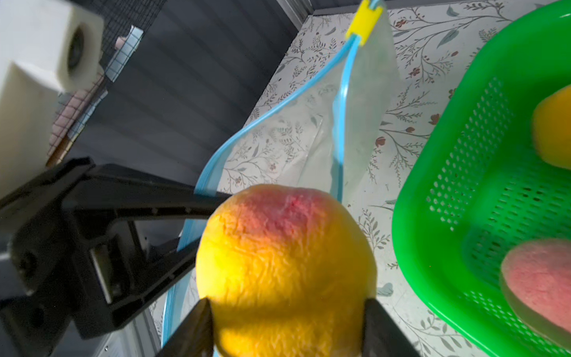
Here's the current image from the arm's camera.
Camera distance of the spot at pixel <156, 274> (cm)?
Approx. 13.0 centimeters
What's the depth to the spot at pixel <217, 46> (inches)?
Approx. 22.3 inches
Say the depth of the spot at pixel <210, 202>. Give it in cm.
Approx. 12.7 centimeters
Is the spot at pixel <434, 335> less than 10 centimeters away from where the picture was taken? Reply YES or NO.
NO
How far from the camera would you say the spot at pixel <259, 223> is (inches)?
Approx. 3.2 inches
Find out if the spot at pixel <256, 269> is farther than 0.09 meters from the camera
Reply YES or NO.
NO
